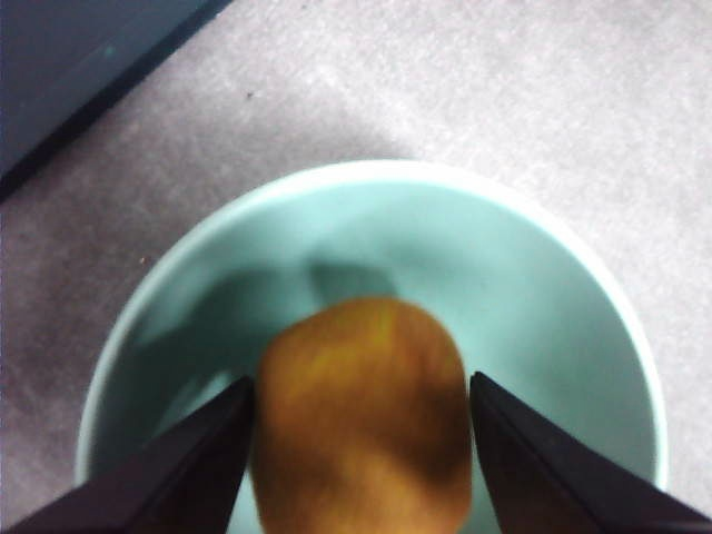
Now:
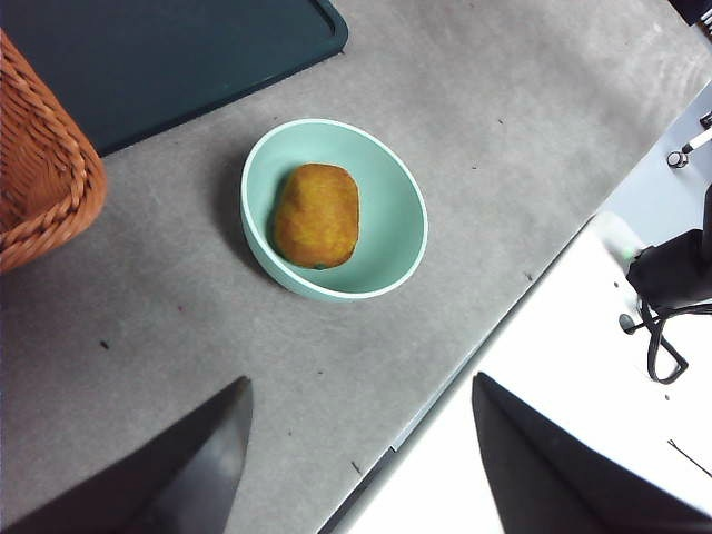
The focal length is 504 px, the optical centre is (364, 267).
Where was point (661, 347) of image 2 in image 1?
out of view
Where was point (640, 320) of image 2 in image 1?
out of view
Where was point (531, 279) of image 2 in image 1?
out of view
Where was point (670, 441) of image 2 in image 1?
out of view
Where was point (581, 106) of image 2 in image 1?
out of view
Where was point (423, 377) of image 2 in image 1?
out of view
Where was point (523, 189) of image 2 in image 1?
out of view
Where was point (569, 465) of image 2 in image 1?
on the gripper
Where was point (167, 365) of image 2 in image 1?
out of view
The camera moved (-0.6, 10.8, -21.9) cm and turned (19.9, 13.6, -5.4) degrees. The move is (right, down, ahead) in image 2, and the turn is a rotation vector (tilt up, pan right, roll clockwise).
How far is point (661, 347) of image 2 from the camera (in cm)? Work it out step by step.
Match in image 1: out of view, so can't triangulate
Estimated depth ≈ 46.4 cm
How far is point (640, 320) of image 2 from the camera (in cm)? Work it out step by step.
Match in image 1: out of view, so can't triangulate
Estimated depth ≈ 46.5 cm
